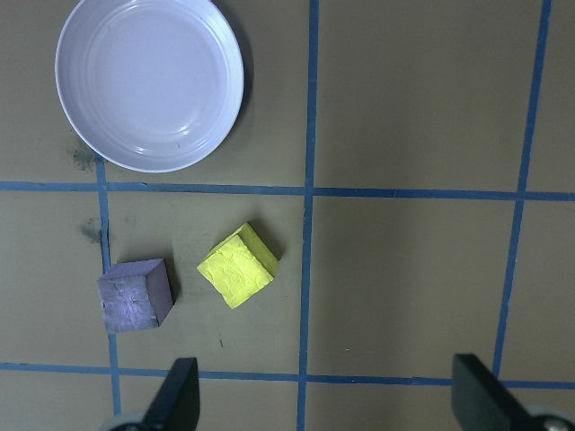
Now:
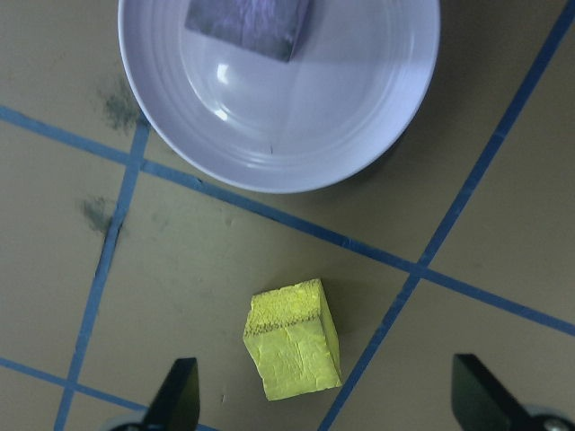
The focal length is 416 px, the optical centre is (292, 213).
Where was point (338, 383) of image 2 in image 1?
[270, 278]
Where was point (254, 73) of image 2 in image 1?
[150, 103]
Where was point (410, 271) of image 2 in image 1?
[303, 194]
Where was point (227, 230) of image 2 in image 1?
[174, 210]
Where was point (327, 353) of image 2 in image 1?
[253, 258]
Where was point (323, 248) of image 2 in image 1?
[240, 199]
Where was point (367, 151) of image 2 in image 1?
[230, 121]
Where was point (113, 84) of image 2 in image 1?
[74, 143]
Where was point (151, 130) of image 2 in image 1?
[104, 161]
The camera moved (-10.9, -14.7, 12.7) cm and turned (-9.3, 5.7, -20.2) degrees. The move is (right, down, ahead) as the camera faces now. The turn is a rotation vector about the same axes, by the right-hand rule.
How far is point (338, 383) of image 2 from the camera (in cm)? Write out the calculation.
Same point in image 1: (270, 278)
Lens distortion: small
Without the rotation = (270, 278) rotated by (9.3, -5.7, 20.2) degrees = (220, 193)
Shift in y = 193 - 383 = -190 px
Pixels from centre = 193 - 213 = -20 px
Depth = (focal length * move down - pixels from centre * move ahead) / shift = (416 * (-14.7) - (-20) * 12.7) / (-190) = (-6115.2 - (-254)) / (-190) = -5861.2 / (-190) = 30.8 cm
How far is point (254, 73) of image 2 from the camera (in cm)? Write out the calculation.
Same point in image 1: (150, 103)
Lens distortion: small
Without the rotation = (150, 103) rotated by (9.3, -5.7, 20.2) degrees = (156, -33)
Shift in y = -33 - 73 = -106 px
Pixels from centre = -33 - 213 = -246 px
Depth = (focal length * move down - pixels from centre * move ahead) / shift = (416 * (-14.7) - (-246) * 12.7) / (-106) = (-6115.2 - (-3124.2)) / (-106) = -2991 / (-106) = 28.2 cm
